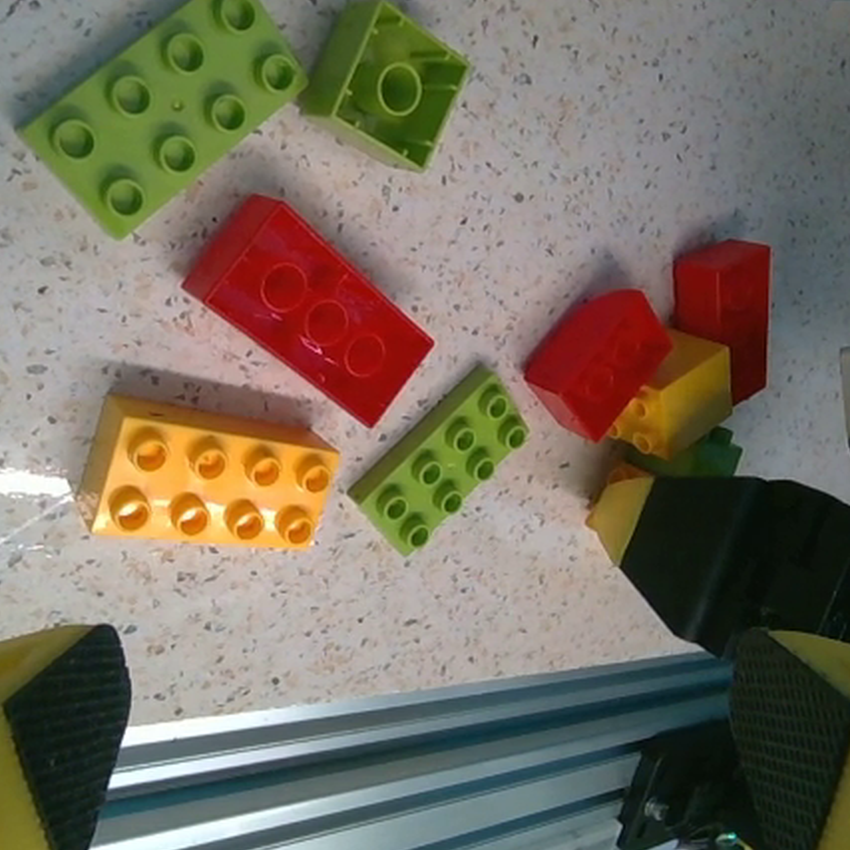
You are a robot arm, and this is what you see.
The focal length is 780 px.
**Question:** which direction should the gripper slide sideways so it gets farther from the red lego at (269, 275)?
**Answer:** right

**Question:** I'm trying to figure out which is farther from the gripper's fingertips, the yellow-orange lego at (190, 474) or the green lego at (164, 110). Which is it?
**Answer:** the green lego

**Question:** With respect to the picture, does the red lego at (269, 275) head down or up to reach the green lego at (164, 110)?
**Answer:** up

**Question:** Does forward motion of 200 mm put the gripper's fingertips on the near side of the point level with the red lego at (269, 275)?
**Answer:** no

